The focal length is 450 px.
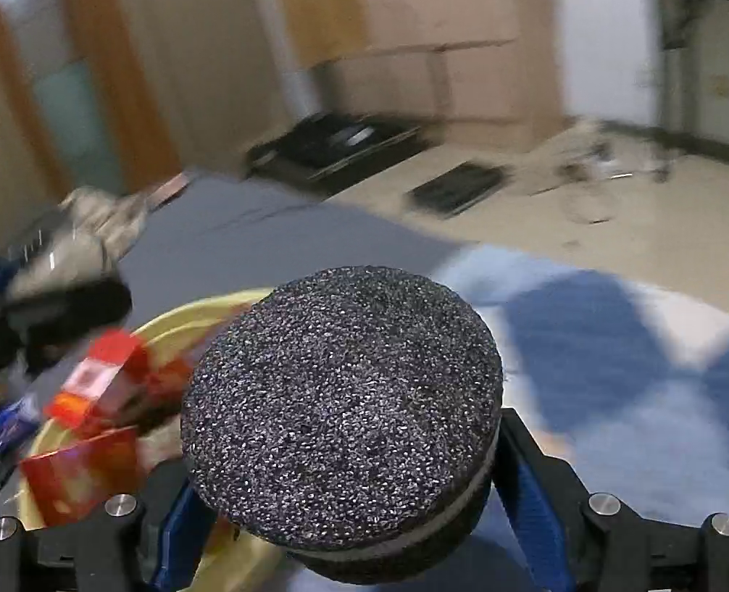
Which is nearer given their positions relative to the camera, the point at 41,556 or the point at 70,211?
the point at 41,556

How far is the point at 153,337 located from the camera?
33.5 centimetres

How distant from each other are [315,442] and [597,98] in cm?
207.0

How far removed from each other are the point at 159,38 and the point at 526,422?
2.12 metres

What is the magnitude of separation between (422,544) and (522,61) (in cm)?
178.6

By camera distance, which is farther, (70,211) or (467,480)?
(70,211)

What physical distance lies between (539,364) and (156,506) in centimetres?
22.3

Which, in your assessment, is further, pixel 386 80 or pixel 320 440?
pixel 386 80

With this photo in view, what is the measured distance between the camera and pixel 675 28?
1107mm

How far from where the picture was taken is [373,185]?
5.496 ft

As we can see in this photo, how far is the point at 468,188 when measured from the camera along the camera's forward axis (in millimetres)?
1378

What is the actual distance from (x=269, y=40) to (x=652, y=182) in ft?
6.10

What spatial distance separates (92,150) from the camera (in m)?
1.74

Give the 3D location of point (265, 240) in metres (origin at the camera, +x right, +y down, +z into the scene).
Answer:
(-0.106, -0.059, 0.473)

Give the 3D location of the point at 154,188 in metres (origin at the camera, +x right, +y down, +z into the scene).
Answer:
(-0.354, -0.182, 0.684)

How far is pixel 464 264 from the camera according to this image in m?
0.34

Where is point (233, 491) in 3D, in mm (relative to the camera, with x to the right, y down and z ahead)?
(-24, 37, 76)

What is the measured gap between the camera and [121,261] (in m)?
0.56

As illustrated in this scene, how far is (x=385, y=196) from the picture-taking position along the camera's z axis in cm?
156.3

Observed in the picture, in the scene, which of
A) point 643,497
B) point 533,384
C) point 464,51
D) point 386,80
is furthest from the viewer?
point 386,80

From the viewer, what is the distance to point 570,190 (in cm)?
132.6

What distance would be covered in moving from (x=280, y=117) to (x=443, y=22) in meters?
1.01

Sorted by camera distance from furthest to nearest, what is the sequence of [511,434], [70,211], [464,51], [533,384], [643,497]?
[464,51] → [70,211] → [533,384] → [643,497] → [511,434]
